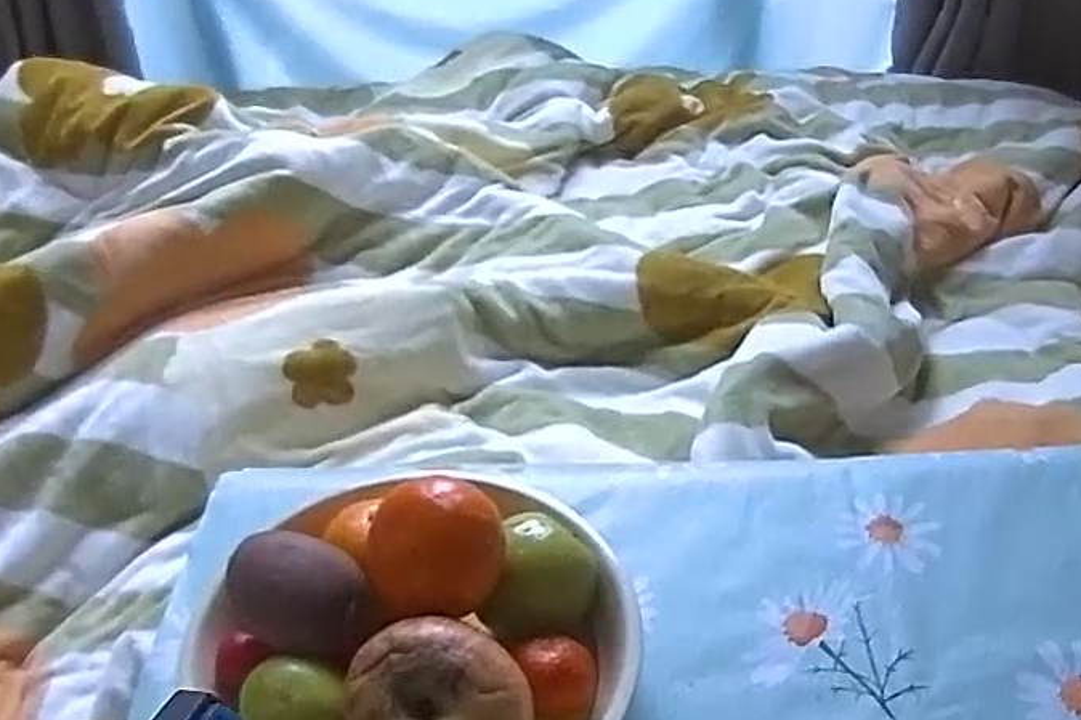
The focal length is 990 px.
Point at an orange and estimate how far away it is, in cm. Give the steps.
Location: (435, 541)
Endpoints: (366, 545), (504, 549)
Apparent size = √((504 − 366)² + (549 − 545)²) = 138 px
Real size ≈ 5.5 cm
Depth = focal length × real size ÷ apparent size = 990 × 5.5 ÷ 138 = 39.5 cm
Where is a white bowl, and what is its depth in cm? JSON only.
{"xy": [623, 627], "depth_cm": 40.0}
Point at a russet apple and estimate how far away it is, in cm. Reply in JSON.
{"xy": [435, 706], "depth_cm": 33.7}
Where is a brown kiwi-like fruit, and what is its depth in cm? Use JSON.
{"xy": [299, 576], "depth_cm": 36.9}
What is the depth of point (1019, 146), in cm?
115.6
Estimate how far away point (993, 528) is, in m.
0.486
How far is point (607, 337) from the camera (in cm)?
88.6
